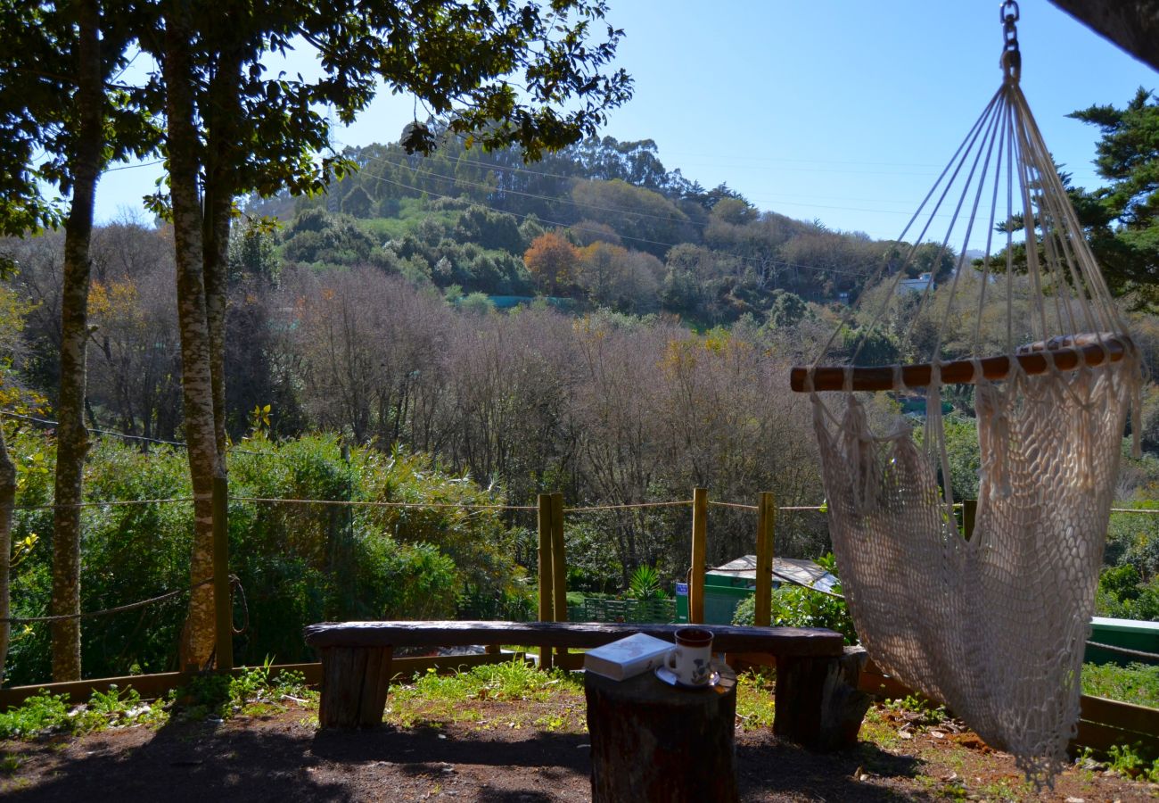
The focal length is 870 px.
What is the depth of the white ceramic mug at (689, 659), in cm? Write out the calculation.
Opposite edges: (692, 625), (692, 686)
Physical size ≈ 15.3 cm
Size in the image = 686 - 625 = 61 px
Depth = focal length × physical size / size in the image = 870 × 15.3 / 61 = 218.2 cm
